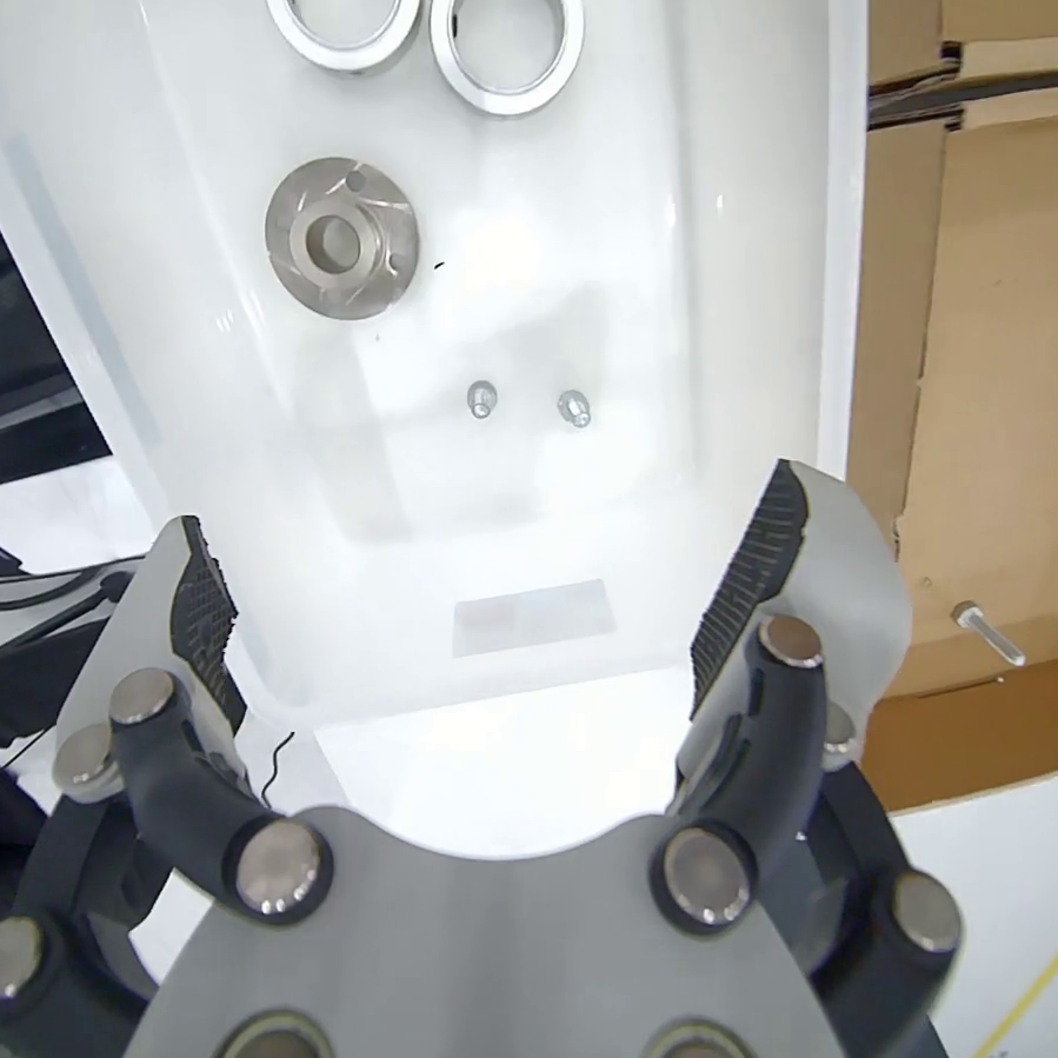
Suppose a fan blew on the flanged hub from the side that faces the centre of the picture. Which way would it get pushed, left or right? left
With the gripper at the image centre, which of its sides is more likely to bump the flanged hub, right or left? left
